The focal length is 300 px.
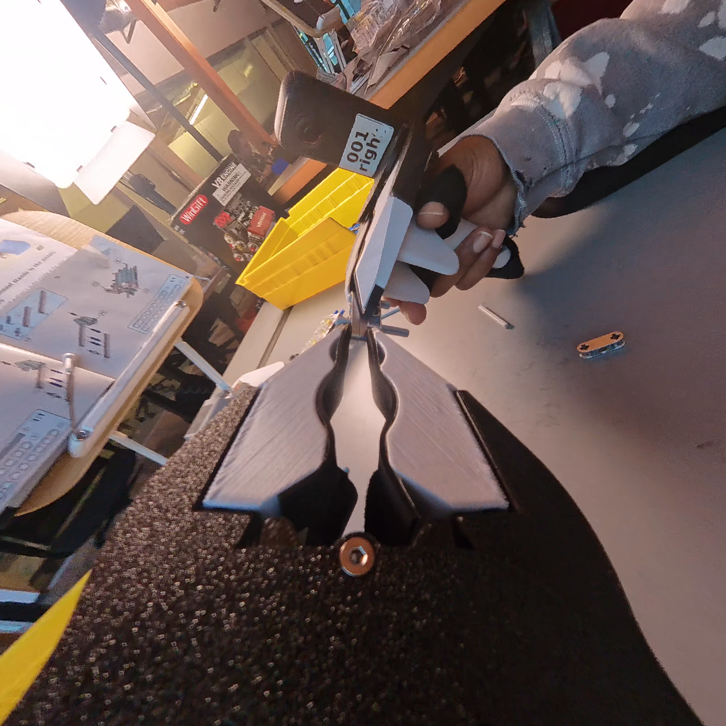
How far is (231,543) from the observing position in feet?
0.188

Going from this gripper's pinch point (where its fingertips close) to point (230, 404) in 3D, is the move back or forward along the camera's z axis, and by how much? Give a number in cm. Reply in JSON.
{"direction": "back", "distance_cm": 6.3}

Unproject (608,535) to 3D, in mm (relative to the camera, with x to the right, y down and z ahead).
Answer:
(116, 82, 144)

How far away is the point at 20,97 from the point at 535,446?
81.6 centimetres

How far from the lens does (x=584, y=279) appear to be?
0.227 m

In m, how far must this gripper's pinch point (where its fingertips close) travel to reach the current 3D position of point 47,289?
0.418

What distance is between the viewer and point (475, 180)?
0.205 metres

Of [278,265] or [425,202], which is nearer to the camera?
[425,202]

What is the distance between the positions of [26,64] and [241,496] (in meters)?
0.756

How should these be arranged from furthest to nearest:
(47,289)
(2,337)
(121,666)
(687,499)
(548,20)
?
1. (548,20)
2. (47,289)
3. (2,337)
4. (687,499)
5. (121,666)

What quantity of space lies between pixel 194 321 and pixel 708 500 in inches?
87.99

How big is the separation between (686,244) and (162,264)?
0.546 meters

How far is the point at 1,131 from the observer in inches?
18.31

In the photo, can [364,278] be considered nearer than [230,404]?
No

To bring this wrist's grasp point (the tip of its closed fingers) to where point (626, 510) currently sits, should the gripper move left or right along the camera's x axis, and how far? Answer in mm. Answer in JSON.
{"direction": "right", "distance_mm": 125}

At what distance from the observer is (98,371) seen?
332mm

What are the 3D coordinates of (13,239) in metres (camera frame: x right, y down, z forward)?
(-0.418, -0.148, 0.364)

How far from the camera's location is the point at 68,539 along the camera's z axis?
147.8 centimetres

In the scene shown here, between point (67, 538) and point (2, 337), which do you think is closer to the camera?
point (2, 337)

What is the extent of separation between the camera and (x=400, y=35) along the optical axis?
19.98 inches

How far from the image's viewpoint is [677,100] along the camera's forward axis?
0.207 m

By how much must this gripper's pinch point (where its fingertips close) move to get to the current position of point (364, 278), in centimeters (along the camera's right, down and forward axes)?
(0.1, -2.9, 0.5)

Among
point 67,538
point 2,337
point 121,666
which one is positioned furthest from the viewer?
point 67,538

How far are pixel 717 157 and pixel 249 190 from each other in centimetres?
71.3

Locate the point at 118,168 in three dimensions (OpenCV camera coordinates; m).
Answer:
(-0.472, -0.374, 0.587)

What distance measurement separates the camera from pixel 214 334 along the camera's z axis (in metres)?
3.277

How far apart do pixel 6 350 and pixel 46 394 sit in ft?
0.200
